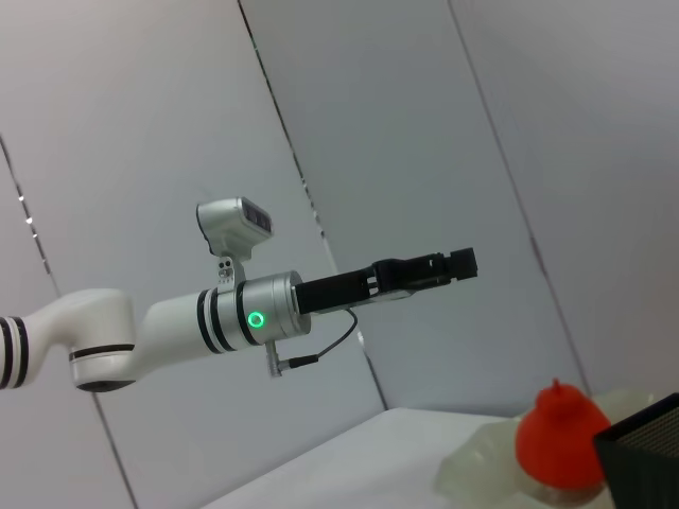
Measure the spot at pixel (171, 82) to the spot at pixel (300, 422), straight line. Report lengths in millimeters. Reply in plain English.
distance from the spot at pixel (171, 82) to the spot at pixel (300, 422) is roughly 574 mm
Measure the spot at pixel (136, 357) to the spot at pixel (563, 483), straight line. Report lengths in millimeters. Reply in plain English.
distance from the spot at pixel (136, 357) to the spot at pixel (563, 483) is roughly 377 mm
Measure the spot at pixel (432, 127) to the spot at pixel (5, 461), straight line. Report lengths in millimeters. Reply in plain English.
distance from the spot at pixel (432, 127) to the spot at pixel (5, 461) is roughly 688 mm
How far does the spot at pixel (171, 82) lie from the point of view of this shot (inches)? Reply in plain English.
The estimated depth of the spot at pixel (171, 82) from the camera is 40.4 in.
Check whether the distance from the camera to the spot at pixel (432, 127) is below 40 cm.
Nope.
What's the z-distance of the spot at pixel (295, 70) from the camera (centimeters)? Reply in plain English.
Seen from the camera, the spot at pixel (295, 70) lies at a depth of 104.6 cm.
